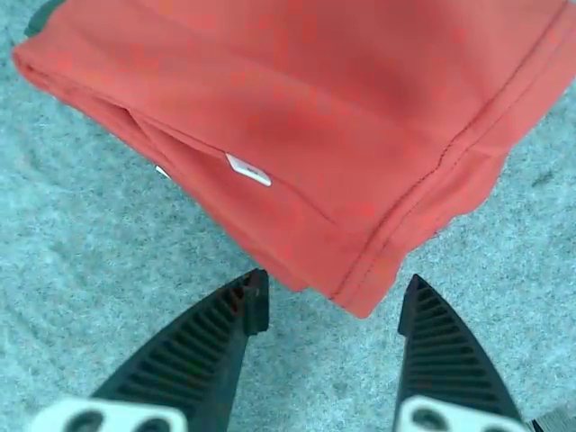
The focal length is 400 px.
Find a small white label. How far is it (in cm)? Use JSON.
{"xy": [238, 166], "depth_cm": 14.6}
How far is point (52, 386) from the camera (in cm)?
24.8
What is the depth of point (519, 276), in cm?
22.9
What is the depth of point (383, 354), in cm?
24.2
